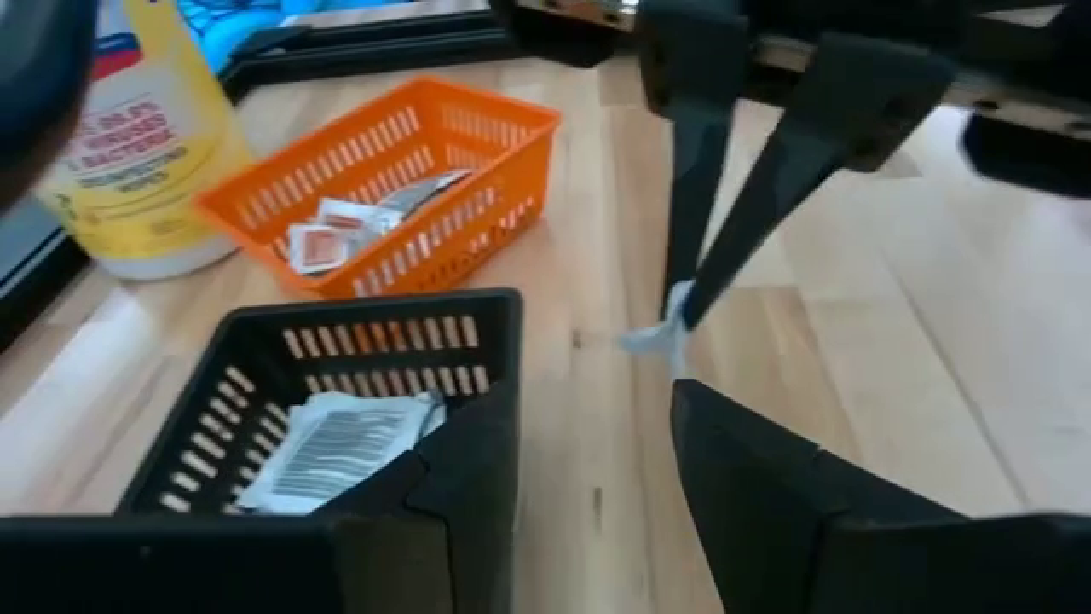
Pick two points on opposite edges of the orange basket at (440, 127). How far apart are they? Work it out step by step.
Actual span ~ 15.4 cm
Edges: (272, 270), (556, 113)
Apparent span = sqrt((556 - 272)**2 + (270 - 113)**2) = 325 px
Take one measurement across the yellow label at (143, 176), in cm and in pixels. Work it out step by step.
Actual span ~ 12.5 cm
Edges: (116, 258), (190, 38)
Apparent span = sqrt((190 - 116)**2 + (258 - 38)**2) = 232 px
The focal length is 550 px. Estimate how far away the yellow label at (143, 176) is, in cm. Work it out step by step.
Depth = focal length * actual span / apparent span = 550 * 12.5 / 232 = 29.6 cm
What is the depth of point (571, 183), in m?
0.340
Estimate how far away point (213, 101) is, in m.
0.301
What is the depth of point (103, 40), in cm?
24.4
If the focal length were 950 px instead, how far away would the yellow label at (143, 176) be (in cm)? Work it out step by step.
Depth = focal length * actual span / apparent span = 950 * 12.5 / 232 = 51.2 cm
